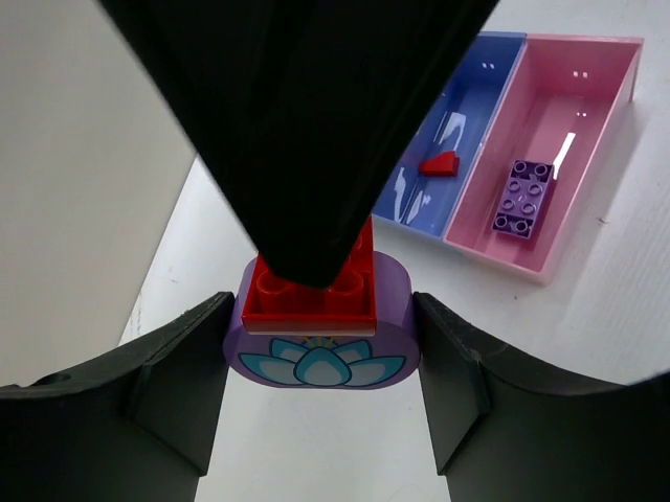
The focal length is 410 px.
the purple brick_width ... 3.2 cm.
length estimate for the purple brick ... 6.2 cm.
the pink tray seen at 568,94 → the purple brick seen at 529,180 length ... 8.5 cm.
